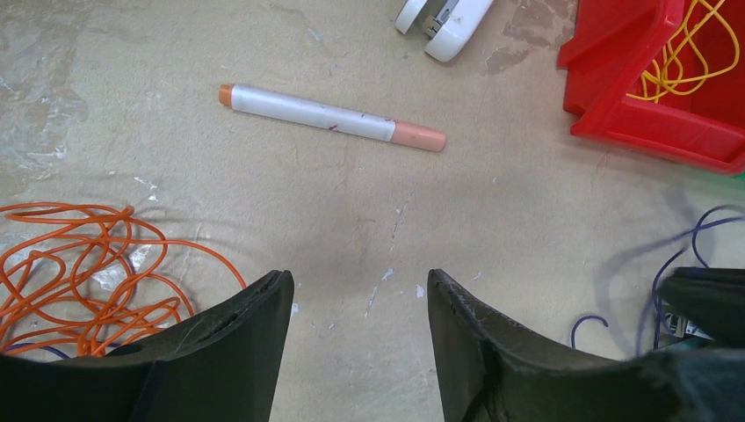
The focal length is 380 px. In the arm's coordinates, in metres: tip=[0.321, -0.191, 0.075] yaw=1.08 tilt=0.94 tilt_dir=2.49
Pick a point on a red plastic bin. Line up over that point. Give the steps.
Red plastic bin: at (686, 129)
Spot straight below the gripper: (338, 270)
Gap right in the image ≈ 0.192 m
Gap up in the image ≈ 0.079 m
Image right, in the arm's axes = (cos(yaw), sin(yaw)) = (cos(1.08), sin(1.08)) = (0.471, 0.882)
Image up, in the arm's axes = (-sin(yaw), cos(yaw)) = (-0.882, 0.471)
Move = gap right × image right + gap up × image up = 0.192 × (0.471, 0.882) + 0.079 × (-0.882, 0.471) = (0.021, 0.207) m
Goal = tip + move = (0.321, -0.191) + (0.021, 0.207) = (0.342, 0.016) m
Length of the move = √(0.021² + 0.207²) = 0.208 m
Lined up before moving (within 0.02 m)? 0.208 ≥ 0.02, so no
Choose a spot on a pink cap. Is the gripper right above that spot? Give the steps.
Pink cap: at (412, 135)
Spot straight below the gripper: (338, 270)
Gap right in the image ≈ 0.039 m
Gap up in the image ≈ 0.074 m
Image right, in the arm's axes = (cos(yaw), sin(yaw)) = (cos(1.08), sin(1.08)) = (0.471, 0.882)
Image up, in the arm's axes = (-sin(yaw), cos(yaw)) = (-0.882, 0.471)
Move = gap right × image right + gap up × image up = 0.039 × (0.471, 0.882) + 0.074 × (-0.882, 0.471) = (-0.047, 0.069) m
Goal = tip + move = (0.321, -0.191) + (-0.047, 0.069) = (0.274, -0.122) m
Length of the move = √((-0.047)² + 0.069²) = 0.083 m
Lined up (within 0.02 m)? 0.083 ≥ 0.02, so no
